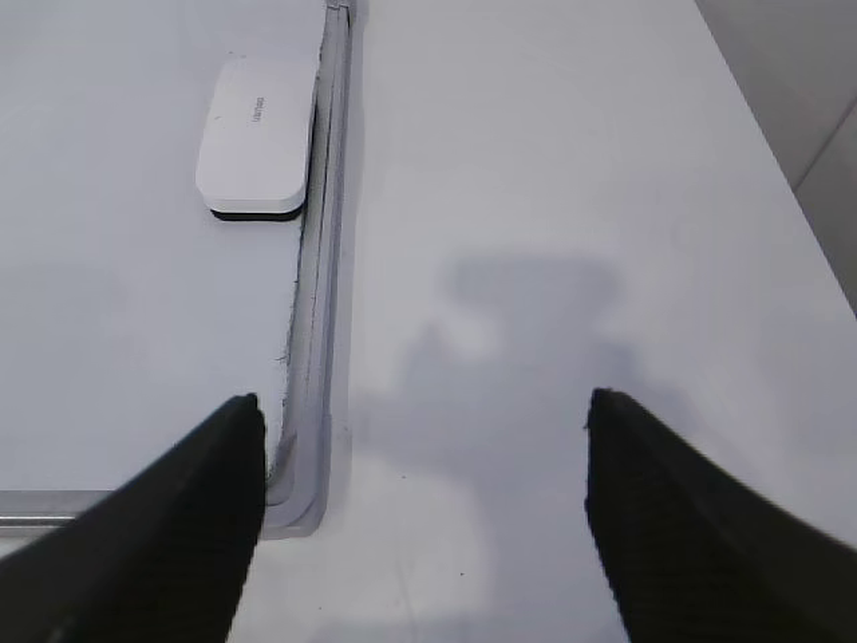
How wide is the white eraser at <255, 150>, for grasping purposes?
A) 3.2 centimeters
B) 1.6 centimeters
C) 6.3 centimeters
C)
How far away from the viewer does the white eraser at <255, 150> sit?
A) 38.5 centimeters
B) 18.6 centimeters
A)
